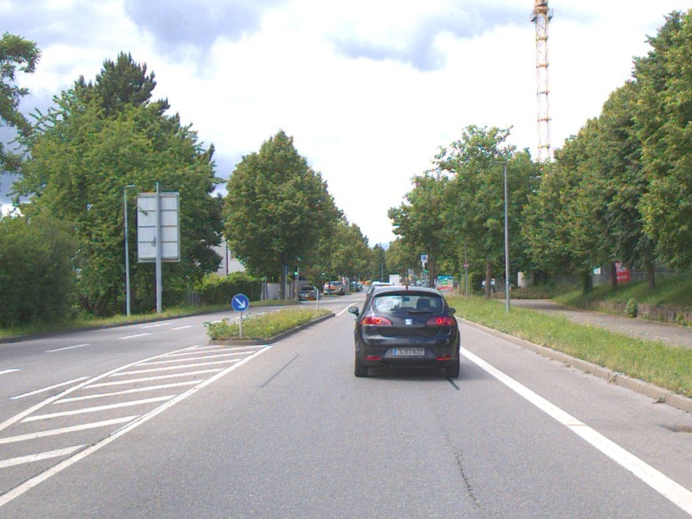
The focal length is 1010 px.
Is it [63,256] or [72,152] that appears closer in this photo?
[63,256]

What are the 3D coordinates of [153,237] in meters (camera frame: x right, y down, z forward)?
(-10.16, -1.11, 53.95)

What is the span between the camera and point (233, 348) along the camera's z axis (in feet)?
74.4

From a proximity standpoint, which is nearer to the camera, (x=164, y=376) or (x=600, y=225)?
(x=164, y=376)

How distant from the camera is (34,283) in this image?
33.6 metres

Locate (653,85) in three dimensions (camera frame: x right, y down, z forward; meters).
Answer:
(12.80, -6.91, 41.56)

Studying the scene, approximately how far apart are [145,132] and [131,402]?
48033 mm

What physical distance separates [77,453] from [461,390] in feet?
21.4

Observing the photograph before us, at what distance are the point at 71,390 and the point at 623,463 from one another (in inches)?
338

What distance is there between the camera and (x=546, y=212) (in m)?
59.1

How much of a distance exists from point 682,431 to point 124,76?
58898 mm

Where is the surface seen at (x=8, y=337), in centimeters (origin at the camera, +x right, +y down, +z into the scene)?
(-1003, 221, 3048)

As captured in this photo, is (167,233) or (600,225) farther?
(167,233)

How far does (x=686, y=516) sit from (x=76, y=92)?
62761 millimetres

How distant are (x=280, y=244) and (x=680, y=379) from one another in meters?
66.1

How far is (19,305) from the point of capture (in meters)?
33.1

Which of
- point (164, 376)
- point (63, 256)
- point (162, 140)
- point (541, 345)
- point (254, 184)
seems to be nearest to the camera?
point (164, 376)

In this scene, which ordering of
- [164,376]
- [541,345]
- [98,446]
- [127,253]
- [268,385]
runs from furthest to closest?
[127,253] > [541,345] > [164,376] > [268,385] > [98,446]

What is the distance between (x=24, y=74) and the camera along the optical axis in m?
27.6

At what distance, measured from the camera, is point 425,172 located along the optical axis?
6680 centimetres

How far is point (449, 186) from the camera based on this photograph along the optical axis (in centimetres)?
6359

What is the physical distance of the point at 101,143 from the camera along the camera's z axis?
5865cm

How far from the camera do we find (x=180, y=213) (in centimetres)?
5401
